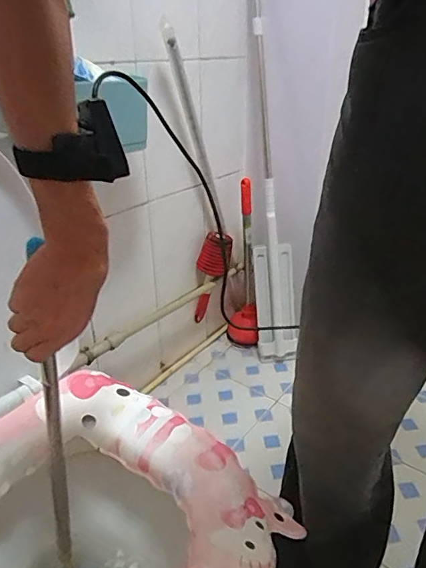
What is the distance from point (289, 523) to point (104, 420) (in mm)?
278

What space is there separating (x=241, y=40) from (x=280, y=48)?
0.143 meters

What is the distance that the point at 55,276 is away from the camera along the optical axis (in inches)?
16.76

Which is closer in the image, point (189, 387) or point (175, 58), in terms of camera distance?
point (175, 58)

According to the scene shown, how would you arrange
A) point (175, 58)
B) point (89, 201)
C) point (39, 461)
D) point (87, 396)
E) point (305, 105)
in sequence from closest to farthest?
point (89, 201) → point (39, 461) → point (87, 396) → point (175, 58) → point (305, 105)

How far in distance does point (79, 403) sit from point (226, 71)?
93.0cm

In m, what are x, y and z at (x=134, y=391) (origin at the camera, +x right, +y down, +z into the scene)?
(-0.115, 0.160, 0.690)

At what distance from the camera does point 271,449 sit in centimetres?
109.0

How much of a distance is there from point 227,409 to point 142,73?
0.851 meters

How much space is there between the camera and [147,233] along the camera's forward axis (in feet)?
3.706

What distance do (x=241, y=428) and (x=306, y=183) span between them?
2.201 ft

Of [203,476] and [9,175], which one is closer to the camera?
[203,476]

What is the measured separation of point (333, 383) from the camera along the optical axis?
0.534 meters

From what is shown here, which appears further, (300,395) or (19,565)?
(19,565)

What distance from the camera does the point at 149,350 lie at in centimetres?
128.7

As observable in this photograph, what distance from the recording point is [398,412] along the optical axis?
1.914ft

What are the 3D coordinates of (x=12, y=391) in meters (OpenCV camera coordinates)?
(-0.280, 0.151, 0.666)

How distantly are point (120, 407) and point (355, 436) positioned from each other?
32.6 cm

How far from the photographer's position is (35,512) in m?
0.660

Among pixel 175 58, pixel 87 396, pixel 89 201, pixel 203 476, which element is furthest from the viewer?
pixel 175 58

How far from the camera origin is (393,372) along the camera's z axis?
1.712ft

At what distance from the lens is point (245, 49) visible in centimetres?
120.6

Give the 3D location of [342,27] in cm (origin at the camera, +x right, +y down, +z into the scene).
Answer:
(31.6, -62.6, 107.6)
